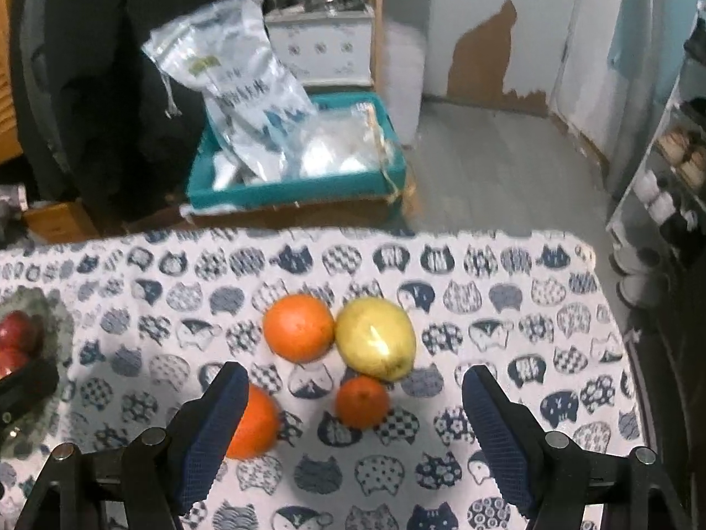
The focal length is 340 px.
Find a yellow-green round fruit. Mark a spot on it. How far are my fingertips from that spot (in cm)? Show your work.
Where the fingertips would meet: at (356, 375), depth ≈ 12.9 cm
Yellow-green round fruit: at (375, 339), depth ≈ 26.7 cm
Ahead = object depth - fingertip depth = 26.7 - 12.9 = 13.8 cm
Right of the fingertips ≈ 1.6 cm
Down from the fingertips ≈ 0.9 cm
Distance = sqrt(ahead^2 + right^2 + down^2) = sqrt(13.8^2 + 1.6^2 + 0.9^2) = 13.9 cm
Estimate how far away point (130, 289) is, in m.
0.327
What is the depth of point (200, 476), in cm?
7.1
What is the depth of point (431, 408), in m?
0.287
